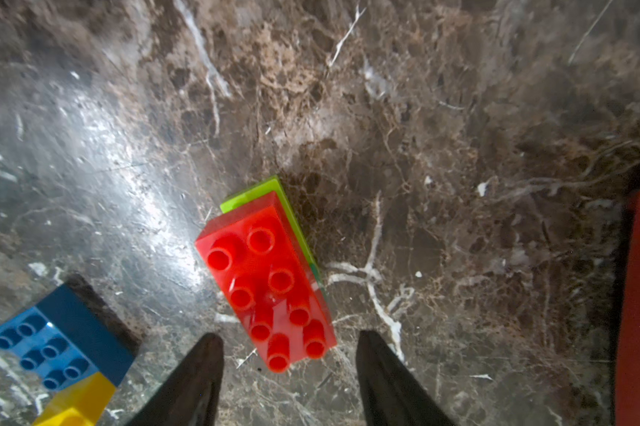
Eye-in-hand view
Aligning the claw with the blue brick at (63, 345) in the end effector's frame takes 125 millimetres to the left and 38 millimetres down.
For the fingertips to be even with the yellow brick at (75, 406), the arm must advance 7 millimetres.
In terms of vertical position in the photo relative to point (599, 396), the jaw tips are further up.
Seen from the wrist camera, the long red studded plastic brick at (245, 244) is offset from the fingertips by 16 millimetres to the left.
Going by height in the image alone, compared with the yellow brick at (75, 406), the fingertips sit higher.
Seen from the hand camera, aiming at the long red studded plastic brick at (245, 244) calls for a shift up.
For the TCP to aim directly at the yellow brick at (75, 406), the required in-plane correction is 111 millimetres to the left and 56 millimetres down.
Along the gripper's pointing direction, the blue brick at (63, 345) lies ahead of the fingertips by 26 millimetres.
